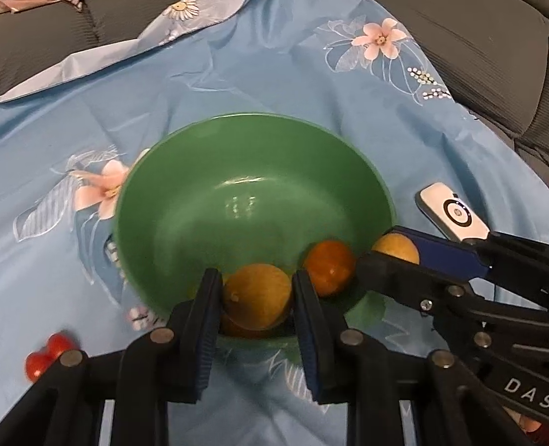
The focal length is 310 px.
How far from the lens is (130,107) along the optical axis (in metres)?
0.389

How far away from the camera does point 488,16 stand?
0.444 meters

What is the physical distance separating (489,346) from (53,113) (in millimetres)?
580

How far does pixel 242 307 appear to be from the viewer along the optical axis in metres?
0.106

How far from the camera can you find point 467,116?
45.0 cm

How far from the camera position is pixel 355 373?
6.9 centimetres

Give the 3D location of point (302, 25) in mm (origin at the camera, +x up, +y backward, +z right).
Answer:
(423, -553, 65)

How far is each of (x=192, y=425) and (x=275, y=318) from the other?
134 millimetres

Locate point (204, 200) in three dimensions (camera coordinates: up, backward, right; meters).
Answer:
(0.021, -0.288, -0.067)

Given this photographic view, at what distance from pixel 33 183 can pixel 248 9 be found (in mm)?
511

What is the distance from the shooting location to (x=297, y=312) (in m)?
0.103

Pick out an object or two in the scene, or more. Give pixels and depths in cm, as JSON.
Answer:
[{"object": "blue flowered cloth", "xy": [12, 226], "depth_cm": 22.9}, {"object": "orange fruit", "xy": [328, 269], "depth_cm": 22.5}, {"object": "grey sofa", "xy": [484, 2], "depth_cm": 44.2}, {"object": "green bowl", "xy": [250, 122], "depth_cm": 27.4}, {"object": "round yellow-brown fruit", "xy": [256, 301], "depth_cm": 10.5}]

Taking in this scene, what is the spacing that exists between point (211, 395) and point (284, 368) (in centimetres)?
6.1

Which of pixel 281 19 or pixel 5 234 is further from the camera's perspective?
pixel 281 19

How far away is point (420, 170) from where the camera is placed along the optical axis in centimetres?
37.3

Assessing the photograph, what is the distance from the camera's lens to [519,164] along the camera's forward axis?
0.410 metres

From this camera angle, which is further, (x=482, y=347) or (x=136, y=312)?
(x=136, y=312)

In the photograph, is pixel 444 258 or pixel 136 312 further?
pixel 136 312
